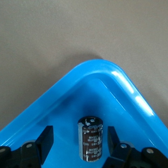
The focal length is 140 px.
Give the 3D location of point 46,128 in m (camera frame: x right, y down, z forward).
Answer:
(-0.041, 0.049, 0.149)

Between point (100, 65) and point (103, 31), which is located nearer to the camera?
point (100, 65)

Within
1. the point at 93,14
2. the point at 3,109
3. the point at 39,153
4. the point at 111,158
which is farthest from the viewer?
the point at 3,109

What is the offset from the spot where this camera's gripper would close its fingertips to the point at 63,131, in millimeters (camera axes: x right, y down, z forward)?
(-21, -2, 12)

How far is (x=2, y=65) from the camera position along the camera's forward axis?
157mm

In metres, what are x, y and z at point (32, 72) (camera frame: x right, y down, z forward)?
(-0.060, -0.013, 0.161)

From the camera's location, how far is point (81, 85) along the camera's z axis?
16.4cm

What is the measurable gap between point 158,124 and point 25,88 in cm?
15.6

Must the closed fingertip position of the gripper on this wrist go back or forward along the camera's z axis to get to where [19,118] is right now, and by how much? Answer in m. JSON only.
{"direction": "back", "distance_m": 0.027}

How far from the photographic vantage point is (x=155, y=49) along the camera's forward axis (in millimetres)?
160

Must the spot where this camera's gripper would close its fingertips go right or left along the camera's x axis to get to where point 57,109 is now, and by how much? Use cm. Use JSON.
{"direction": "left", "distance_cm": 2.8}

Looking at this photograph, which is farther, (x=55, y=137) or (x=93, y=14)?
(x=55, y=137)

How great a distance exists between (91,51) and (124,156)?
0.111 meters

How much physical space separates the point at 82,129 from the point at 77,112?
0.088 ft

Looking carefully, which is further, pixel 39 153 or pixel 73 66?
pixel 73 66

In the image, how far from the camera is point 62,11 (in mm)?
147

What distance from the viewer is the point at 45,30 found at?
0.495ft

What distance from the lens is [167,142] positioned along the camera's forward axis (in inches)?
5.80

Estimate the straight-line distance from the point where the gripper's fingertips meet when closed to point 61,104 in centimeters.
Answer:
4.5

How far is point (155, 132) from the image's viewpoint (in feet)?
0.476

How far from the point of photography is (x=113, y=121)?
0.579 ft

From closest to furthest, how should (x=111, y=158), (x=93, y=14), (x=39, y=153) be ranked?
(x=111, y=158) → (x=39, y=153) → (x=93, y=14)

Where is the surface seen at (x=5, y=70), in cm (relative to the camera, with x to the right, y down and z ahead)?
(-9.0, -1.6, 15.9)

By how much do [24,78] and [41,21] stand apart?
6.7 centimetres

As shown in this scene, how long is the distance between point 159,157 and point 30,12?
0.178 meters

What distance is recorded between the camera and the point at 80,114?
172mm
